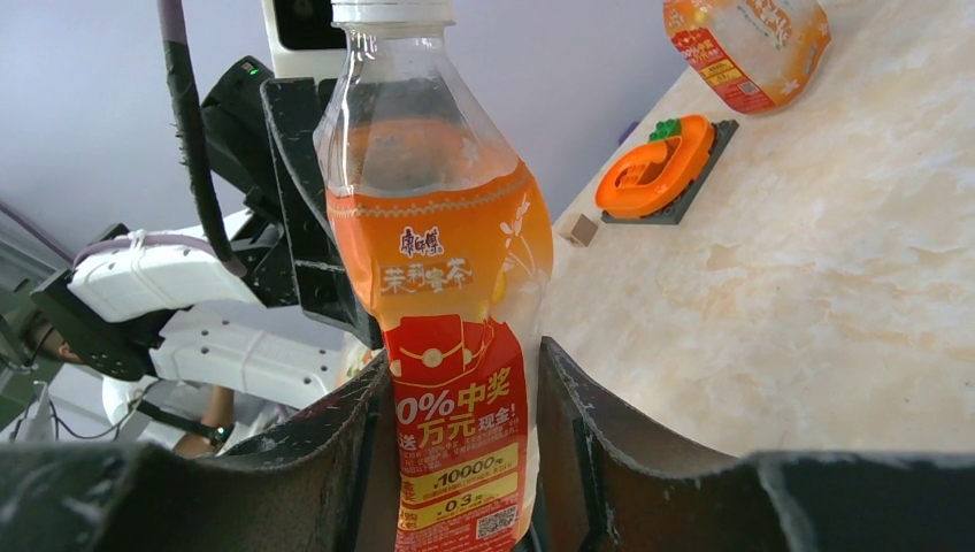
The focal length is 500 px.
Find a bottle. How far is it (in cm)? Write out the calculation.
Position in the image: (438, 215)
Opposite edges: (354, 289), (552, 249)
Apparent size = √((552 - 354)² + (289 - 249)²) = 202 px
Real size ≈ 5.1 cm
Depth = focal length · real size / apparent size = 500 · 5.1 / 202 = 12.6 cm
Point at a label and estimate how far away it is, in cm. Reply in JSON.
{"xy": [746, 98], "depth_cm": 46.6}
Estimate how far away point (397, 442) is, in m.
0.112
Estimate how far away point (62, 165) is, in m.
0.654
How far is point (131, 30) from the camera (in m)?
0.604
